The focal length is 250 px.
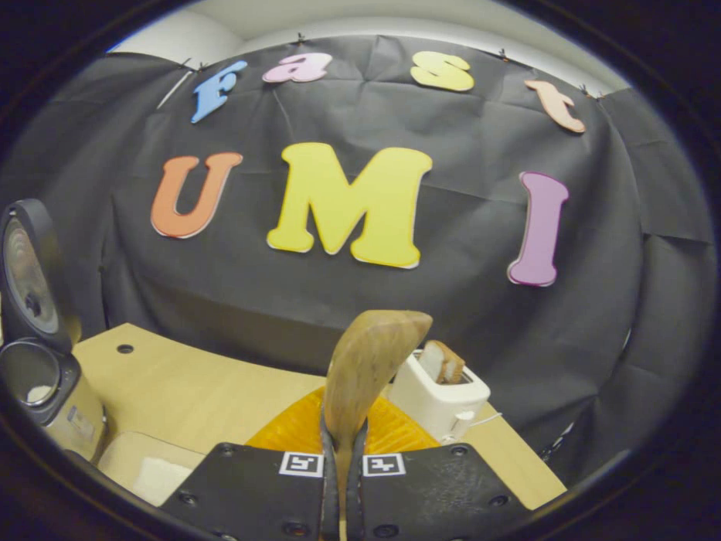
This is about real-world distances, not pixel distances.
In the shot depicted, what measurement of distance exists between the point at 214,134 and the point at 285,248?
55.8 cm

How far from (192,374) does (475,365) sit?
724 mm

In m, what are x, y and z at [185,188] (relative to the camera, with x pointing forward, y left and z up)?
(0.627, 0.540, 0.316)

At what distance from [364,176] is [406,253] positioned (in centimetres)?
22.7

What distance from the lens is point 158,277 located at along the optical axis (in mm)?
611

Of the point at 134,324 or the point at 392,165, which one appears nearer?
the point at 392,165

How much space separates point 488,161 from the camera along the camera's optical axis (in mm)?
534

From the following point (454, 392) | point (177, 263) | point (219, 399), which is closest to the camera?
point (454, 392)

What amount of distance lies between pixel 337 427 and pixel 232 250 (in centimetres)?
62.3

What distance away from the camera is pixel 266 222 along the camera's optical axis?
0.598 metres

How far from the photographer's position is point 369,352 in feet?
0.291

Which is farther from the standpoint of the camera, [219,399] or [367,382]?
[219,399]

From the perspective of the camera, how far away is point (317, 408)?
0.342ft

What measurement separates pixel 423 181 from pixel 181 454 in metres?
0.781

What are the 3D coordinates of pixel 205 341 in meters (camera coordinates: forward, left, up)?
(0.619, 0.454, -0.226)

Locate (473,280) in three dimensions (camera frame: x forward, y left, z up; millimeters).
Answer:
(540, -257, -21)

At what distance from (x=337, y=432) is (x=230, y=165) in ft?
2.556

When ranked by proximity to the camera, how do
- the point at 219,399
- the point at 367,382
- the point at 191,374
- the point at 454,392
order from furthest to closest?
the point at 191,374 > the point at 219,399 > the point at 454,392 > the point at 367,382

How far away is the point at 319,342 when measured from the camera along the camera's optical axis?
58.5 cm

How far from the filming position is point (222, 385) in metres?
0.465

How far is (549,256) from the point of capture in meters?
0.512

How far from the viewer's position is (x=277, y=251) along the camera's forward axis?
59.0 cm

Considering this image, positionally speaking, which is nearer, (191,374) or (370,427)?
(370,427)
